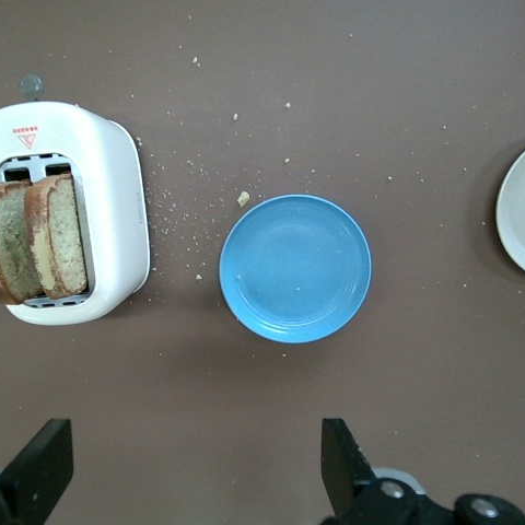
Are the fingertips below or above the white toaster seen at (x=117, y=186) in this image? The fingertips appear below the white toaster seen at (x=117, y=186) in the image.
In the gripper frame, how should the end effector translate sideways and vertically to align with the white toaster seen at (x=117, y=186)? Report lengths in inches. You'd move 4.0 inches left and 4.8 inches up.
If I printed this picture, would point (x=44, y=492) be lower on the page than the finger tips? Yes.
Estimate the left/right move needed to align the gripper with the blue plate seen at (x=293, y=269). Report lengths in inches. It comes to 4.0 inches right.
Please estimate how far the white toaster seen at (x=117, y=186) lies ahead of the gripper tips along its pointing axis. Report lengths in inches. 11.4 inches along the approach axis.
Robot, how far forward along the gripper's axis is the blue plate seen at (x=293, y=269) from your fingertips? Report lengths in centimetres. Approx. 41.2 centimetres.
